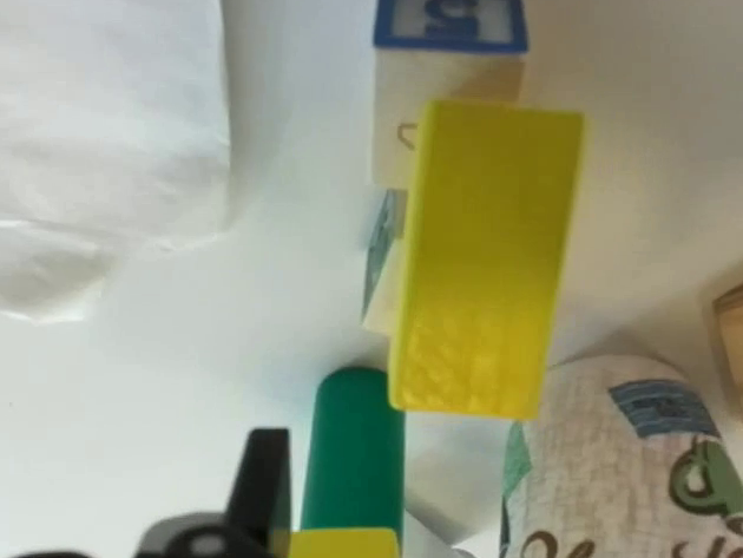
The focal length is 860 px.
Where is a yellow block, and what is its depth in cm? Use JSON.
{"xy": [498, 151], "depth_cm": 15.0}
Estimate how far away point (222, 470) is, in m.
0.302
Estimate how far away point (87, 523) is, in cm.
33.0
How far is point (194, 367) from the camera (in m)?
0.265
